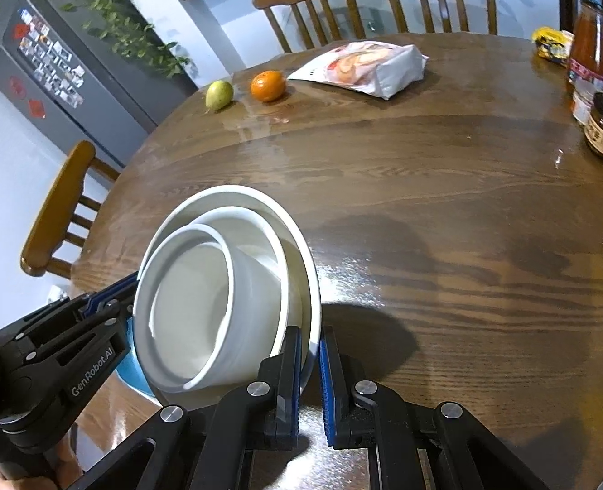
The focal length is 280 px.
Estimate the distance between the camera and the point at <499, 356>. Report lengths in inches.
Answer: 6 inches
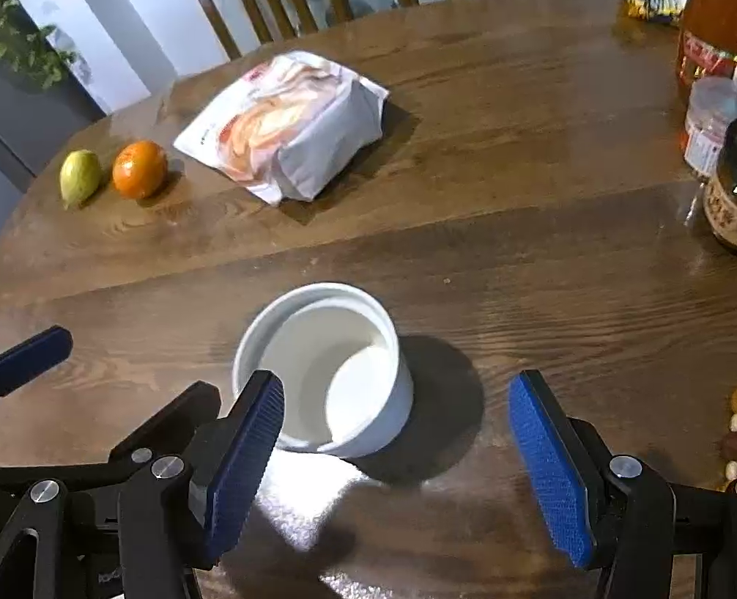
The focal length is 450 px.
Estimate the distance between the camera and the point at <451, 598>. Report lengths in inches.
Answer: 7 inches
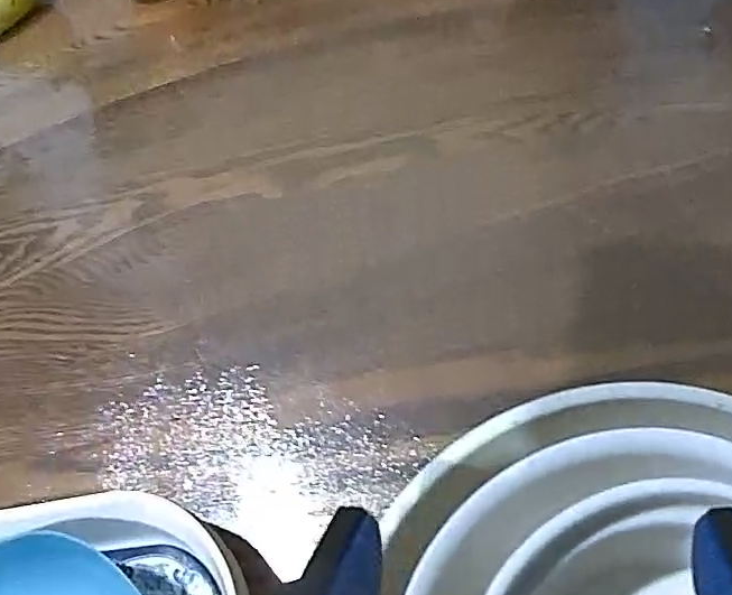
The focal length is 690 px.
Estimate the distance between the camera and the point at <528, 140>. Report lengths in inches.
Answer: 11 inches
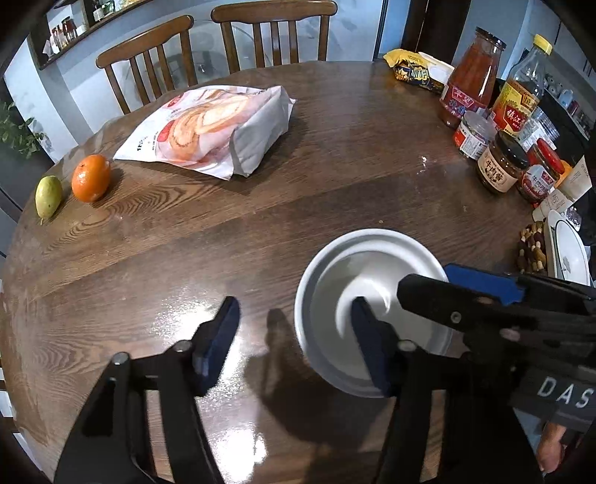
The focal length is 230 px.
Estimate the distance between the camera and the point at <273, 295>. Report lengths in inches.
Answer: 6 inches
